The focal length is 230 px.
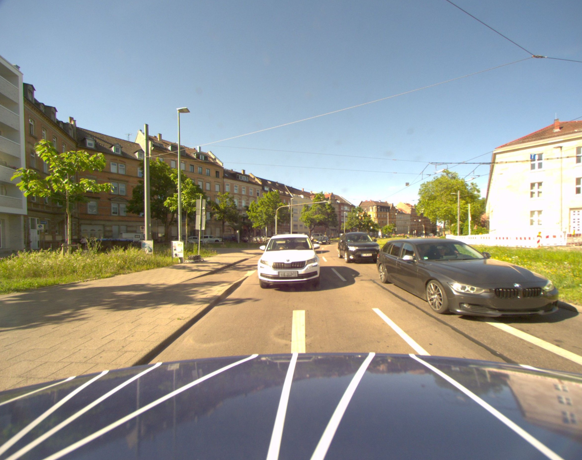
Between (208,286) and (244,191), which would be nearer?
(208,286)

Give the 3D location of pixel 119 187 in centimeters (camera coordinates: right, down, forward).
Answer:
(-2983, -731, 4075)

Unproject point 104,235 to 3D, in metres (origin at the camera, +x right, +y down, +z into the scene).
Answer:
(-31.22, 1.00, 39.02)

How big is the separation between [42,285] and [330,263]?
11735mm

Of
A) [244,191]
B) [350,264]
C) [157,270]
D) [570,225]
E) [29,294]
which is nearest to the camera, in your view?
[29,294]

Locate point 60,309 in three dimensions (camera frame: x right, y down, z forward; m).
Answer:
(-5.02, 1.75, 5.02)

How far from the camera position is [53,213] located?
29462 mm

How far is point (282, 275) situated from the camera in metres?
6.06

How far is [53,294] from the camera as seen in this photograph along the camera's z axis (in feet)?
20.5

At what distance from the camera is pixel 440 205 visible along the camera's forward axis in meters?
52.5

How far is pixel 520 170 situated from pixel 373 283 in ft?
116

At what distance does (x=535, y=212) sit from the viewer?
27.9 m

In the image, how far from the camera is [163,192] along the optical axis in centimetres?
2974

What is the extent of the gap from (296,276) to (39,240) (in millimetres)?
35730

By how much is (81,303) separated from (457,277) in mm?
8342

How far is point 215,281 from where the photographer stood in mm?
8678

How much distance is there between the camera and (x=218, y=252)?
2297 cm

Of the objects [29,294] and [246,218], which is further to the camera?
[246,218]

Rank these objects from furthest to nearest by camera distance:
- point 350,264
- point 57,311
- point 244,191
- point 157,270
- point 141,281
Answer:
point 244,191, point 350,264, point 157,270, point 141,281, point 57,311

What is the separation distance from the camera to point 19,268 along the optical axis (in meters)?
8.36

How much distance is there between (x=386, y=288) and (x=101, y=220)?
46.9 meters

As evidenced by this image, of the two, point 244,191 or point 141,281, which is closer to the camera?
point 141,281

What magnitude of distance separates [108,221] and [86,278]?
39.4 metres
